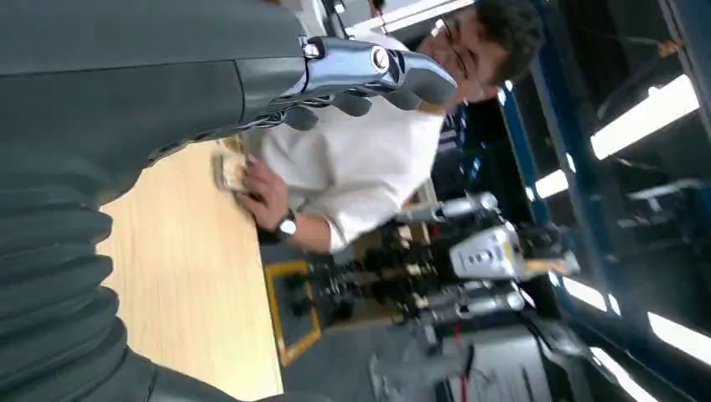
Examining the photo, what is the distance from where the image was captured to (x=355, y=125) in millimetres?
694

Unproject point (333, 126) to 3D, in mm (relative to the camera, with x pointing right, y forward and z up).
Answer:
(-53, 695, 147)

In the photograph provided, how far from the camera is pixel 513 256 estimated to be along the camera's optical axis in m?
1.64

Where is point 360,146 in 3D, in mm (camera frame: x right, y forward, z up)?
(0, 699, 111)

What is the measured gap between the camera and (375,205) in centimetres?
70.2

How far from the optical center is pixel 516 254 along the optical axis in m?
1.66

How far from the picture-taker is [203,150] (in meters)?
0.52

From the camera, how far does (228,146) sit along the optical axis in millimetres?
594

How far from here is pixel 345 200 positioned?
2.293 ft

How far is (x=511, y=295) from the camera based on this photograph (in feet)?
5.72

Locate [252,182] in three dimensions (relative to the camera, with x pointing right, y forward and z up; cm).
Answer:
(-17.1, 56.8, 3.2)

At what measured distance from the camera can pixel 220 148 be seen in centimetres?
56.1
